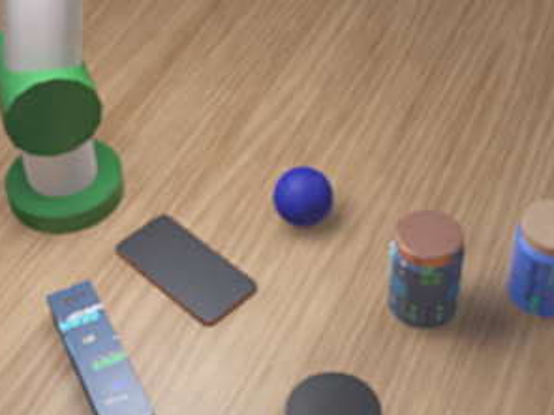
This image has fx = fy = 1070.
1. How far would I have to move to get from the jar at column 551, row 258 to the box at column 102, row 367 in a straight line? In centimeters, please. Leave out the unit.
43.8
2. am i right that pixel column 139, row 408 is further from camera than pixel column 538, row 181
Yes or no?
No.
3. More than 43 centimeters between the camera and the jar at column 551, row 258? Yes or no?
Yes.
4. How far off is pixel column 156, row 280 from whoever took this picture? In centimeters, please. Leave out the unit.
112.6
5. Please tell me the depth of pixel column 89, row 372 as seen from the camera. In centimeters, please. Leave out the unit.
101.4
